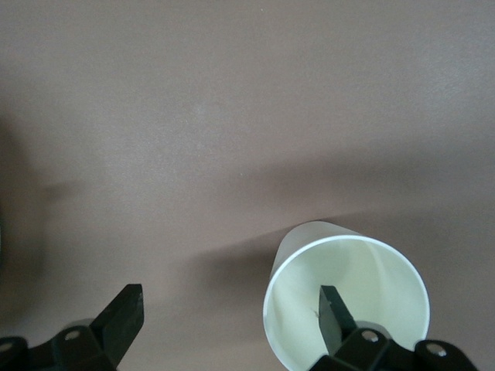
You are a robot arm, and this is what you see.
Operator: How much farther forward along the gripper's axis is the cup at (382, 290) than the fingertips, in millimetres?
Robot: About 20 millimetres, forward only.
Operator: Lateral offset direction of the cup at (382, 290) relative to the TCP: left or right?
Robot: Right, no doubt.
